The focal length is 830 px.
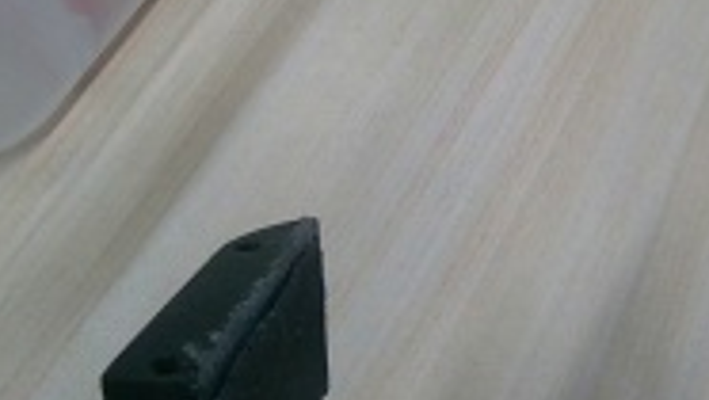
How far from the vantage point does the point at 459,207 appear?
6.15 inches

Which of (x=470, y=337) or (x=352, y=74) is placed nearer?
(x=470, y=337)

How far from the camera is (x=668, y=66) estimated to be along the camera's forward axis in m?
0.170

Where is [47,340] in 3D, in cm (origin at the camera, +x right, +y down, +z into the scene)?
(-4.9, 2.3, 14.8)

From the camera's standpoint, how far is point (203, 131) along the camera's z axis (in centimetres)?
16.7

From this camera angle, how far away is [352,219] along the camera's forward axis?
0.156 m

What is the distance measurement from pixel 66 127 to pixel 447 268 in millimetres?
77

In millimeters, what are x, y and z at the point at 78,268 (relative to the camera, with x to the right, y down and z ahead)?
(-46, 12, 154)

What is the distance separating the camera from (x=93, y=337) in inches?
5.83

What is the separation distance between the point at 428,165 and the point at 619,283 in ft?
0.141

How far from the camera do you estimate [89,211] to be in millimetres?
159

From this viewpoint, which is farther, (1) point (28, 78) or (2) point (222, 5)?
(2) point (222, 5)

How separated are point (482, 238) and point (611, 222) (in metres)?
0.025

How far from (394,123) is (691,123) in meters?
0.061

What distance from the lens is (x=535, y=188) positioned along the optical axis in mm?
157

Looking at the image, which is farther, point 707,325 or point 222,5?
point 222,5

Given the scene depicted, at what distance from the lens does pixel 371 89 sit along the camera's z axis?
170 mm

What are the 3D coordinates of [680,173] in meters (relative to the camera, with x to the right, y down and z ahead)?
(0.065, -0.005, 0.157)

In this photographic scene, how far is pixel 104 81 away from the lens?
0.173 meters

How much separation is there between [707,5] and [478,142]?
65 mm
